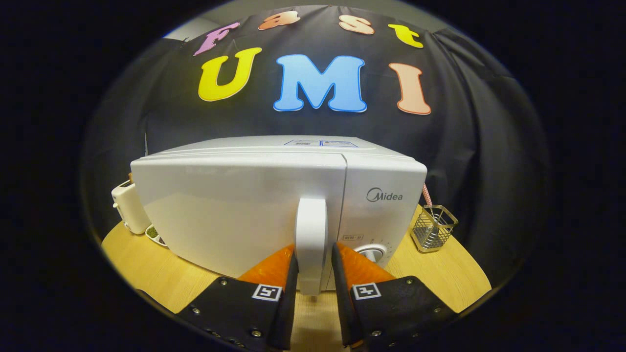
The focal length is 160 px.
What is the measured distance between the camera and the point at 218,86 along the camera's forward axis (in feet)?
1.515

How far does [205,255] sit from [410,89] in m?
0.804

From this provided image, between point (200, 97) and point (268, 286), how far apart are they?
816 millimetres

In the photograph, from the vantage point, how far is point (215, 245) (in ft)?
0.492

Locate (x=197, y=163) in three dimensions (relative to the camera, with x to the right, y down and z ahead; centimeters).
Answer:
(-10.5, -1.9, 11.1)

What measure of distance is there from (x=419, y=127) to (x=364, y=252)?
1.966 feet

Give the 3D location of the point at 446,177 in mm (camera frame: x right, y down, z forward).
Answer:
(526, -21, 495)

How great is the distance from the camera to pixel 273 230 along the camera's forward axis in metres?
0.132

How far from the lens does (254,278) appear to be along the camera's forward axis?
0.079 meters

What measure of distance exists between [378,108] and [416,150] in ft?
0.781

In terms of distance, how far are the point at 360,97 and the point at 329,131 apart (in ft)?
0.617

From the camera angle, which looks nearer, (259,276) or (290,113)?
(259,276)

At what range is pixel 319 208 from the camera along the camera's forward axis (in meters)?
0.112

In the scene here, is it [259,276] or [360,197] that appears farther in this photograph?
[360,197]

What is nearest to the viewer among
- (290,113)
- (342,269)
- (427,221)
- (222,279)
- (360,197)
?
(222,279)

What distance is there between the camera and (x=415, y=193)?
118mm

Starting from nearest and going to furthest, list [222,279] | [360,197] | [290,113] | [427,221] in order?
1. [222,279]
2. [360,197]
3. [427,221]
4. [290,113]

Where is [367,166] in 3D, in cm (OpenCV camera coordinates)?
(3.6, -1.3, 11.0)

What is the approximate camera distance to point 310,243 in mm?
103

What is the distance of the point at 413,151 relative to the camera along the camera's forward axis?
1.756 ft

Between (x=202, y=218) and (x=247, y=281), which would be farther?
(x=202, y=218)

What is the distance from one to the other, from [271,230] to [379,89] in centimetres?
61.7

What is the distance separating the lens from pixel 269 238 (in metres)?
0.137
